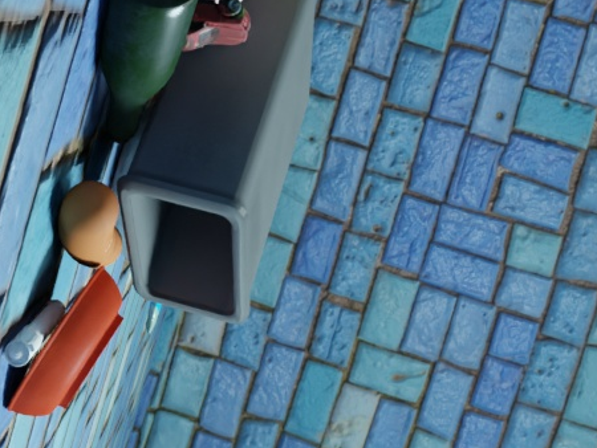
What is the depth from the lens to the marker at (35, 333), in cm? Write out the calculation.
Edges: (62, 301), (8, 365)
Actual size across the view ≈ 5.8 cm
Size in pixels = √((62 − 8)² + (365 − 301)²) = 84 px
Focal length ≈ 1220 px
Distance = focal length × actual size / size in pixels = 1220 × 5.8 / 84 = 84.2 cm
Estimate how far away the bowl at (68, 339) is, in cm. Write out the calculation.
Edges: (113, 278), (27, 415)
Actual size across the view ≈ 11.7 cm
Size in pixels = √((113 − 27)² + (415 − 278)²) = 162 px
Distance = focal length × actual size / size in pixels = 1220 × 11.7 / 162 = 88.1 cm
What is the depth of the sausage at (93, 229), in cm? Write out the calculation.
Edges: (90, 180), (90, 267)
Actual size across the view ≈ 6.2 cm
Size in pixels = 267 − 180 = 87 px
Distance = focal length × actual size / size in pixels = 1220 × 6.2 / 87 = 86.9 cm
